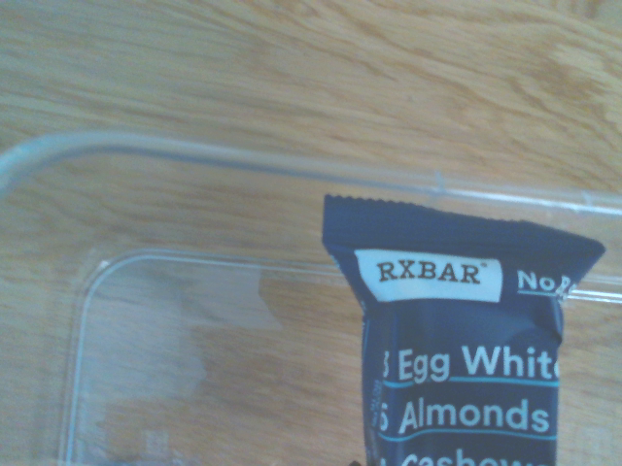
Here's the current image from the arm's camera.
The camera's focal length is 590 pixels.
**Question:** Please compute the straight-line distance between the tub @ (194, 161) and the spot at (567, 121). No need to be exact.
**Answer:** 16 centimeters

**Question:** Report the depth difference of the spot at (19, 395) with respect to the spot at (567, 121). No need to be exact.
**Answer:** -6 centimeters

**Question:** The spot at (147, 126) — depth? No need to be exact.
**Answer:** 22 centimeters

